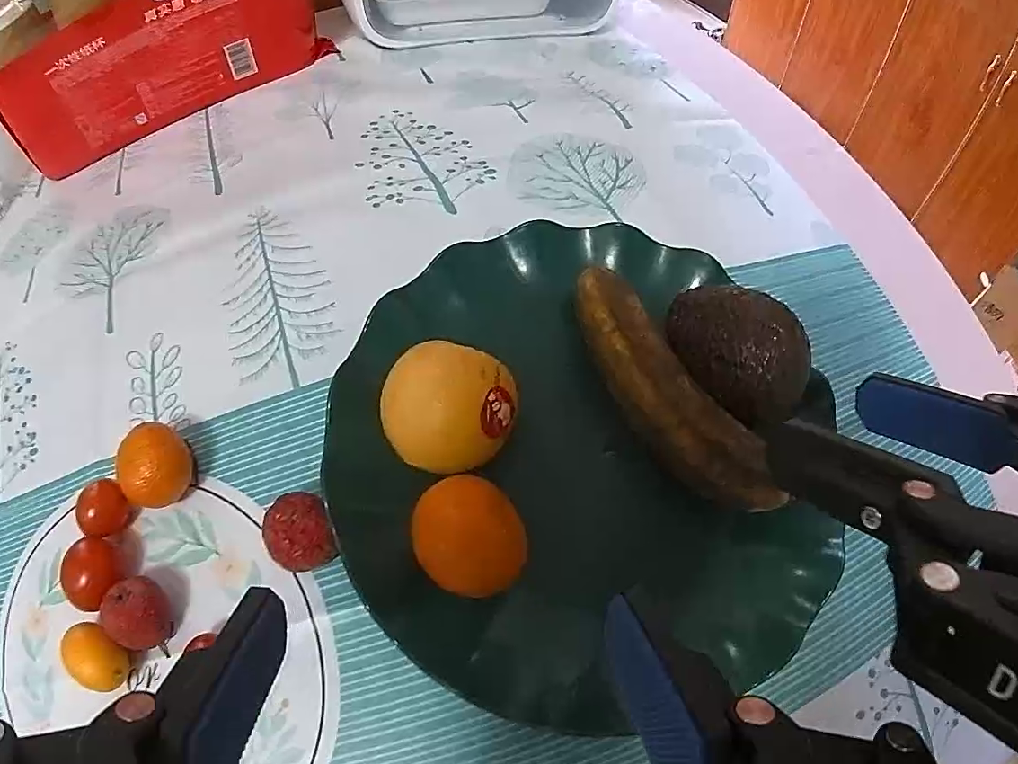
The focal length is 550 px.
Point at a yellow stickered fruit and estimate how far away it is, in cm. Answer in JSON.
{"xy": [447, 407], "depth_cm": 20.6}
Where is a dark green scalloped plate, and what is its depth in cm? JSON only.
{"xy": [562, 642], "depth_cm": 20.6}
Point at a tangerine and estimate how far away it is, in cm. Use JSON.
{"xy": [155, 466], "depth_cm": 22.7}
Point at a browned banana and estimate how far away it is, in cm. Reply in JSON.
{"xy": [668, 387], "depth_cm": 21.4}
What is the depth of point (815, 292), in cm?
28.0
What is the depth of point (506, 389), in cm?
21.5
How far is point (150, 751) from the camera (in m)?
0.068
